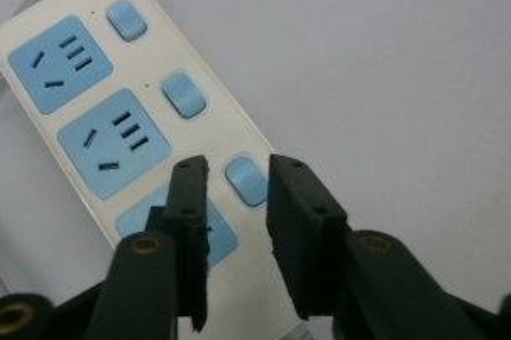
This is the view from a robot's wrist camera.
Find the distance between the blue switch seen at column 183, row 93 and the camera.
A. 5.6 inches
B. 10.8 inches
A.
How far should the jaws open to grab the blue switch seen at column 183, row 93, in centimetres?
1.2 centimetres
